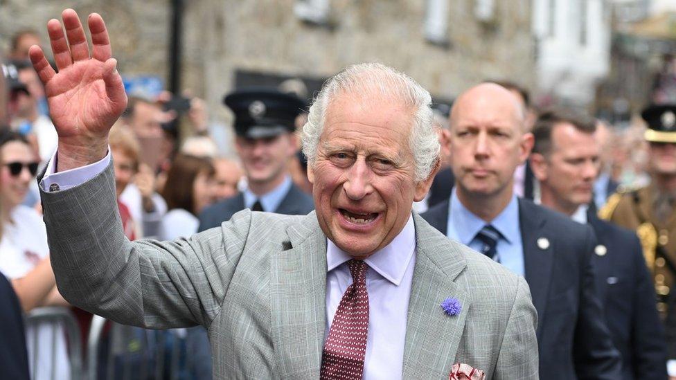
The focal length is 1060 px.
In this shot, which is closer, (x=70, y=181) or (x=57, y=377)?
(x=70, y=181)

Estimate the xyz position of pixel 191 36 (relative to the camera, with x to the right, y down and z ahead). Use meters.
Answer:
(-2.01, -2.11, 14.62)

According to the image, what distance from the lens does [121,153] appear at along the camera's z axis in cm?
732

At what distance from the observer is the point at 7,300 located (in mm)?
3211

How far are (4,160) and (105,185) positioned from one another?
3.39 meters

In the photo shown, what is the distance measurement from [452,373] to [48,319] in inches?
130

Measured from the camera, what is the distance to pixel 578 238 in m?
4.79

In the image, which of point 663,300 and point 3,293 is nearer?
point 3,293

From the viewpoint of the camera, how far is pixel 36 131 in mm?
8195

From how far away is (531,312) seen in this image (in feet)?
11.3

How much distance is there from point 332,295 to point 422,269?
0.99 ft

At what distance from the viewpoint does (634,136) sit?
18484 millimetres

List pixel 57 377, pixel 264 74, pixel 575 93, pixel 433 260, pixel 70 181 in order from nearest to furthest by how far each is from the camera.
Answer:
pixel 70 181 < pixel 433 260 < pixel 57 377 < pixel 264 74 < pixel 575 93

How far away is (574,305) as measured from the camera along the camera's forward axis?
181 inches

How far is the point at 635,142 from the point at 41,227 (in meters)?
14.0

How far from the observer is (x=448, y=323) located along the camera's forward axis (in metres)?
3.29

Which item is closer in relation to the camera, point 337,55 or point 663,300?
point 663,300

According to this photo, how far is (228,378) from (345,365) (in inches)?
14.2

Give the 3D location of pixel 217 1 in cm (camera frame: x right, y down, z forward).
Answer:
(-172, -269, 1520)

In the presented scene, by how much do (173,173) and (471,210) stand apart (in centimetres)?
416

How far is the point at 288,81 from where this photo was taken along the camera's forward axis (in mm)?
16516

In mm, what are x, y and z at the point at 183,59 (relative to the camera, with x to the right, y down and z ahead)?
(-2118, -1781, 14562)

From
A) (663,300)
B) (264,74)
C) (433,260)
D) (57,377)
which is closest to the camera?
(433,260)
